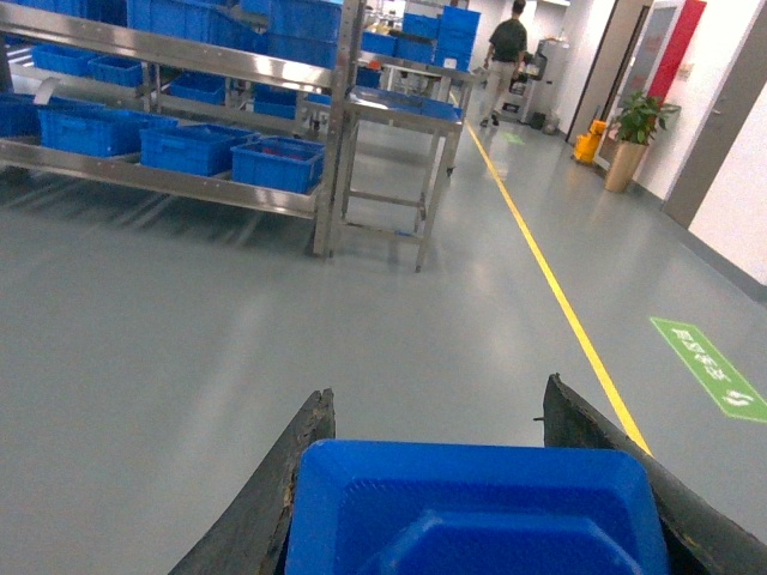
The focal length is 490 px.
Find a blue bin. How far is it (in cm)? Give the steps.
Position in the image: (381, 508)
Edge pixels: (295, 507), (654, 507)
Size in the image = 654 - 295 = 359 px
Real size ≈ 4.7 cm
Depth = focal length * real size / size in the image = 490 * 4.7 / 359 = 6.4 cm
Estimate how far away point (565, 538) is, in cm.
6.0
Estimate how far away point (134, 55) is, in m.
1.899
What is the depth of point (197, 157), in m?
2.194
